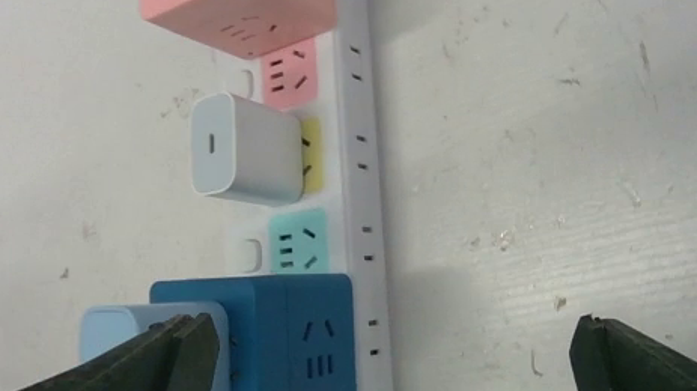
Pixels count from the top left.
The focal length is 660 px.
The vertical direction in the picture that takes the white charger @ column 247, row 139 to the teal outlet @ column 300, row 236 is down.
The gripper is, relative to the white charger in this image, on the right.
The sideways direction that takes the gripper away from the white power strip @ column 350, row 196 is right.
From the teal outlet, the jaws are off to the right as seen in the photo.
